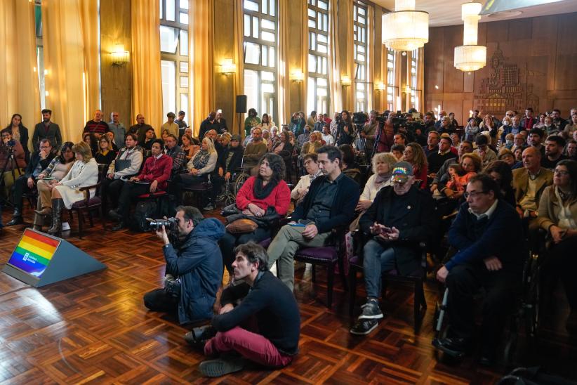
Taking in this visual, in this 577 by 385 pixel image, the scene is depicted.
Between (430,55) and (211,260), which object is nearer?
(211,260)

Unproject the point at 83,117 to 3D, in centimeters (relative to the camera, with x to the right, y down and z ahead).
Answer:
(-356, -130, 845)

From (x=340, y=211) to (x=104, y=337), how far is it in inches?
75.6

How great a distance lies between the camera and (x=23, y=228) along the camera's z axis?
6.00m

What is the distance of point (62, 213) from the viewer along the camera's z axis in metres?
6.20

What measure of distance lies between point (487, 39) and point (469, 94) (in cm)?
223

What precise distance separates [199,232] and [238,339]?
0.90 meters

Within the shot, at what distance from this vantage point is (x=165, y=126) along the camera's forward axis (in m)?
9.18

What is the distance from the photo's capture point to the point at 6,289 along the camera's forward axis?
4.06 meters

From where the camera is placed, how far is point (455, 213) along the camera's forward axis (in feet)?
14.1

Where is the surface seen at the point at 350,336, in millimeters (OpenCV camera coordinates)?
(409, 946, 3209)

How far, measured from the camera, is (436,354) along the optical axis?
2.96 m

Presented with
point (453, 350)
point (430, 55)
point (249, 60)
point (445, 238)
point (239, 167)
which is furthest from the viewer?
point (430, 55)

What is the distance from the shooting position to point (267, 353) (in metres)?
2.68

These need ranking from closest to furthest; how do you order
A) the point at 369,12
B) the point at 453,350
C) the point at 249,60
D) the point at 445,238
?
1. the point at 453,350
2. the point at 445,238
3. the point at 249,60
4. the point at 369,12

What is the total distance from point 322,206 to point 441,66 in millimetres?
18740

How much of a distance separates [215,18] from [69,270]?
767cm

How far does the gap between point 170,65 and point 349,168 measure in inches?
240

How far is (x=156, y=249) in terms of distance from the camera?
5.19m

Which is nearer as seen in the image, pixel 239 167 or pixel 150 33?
pixel 239 167

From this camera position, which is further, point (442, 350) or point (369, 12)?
point (369, 12)

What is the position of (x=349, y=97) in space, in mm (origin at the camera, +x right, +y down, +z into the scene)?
(1957, -3066, 15703)

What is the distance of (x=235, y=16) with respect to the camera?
10984 mm
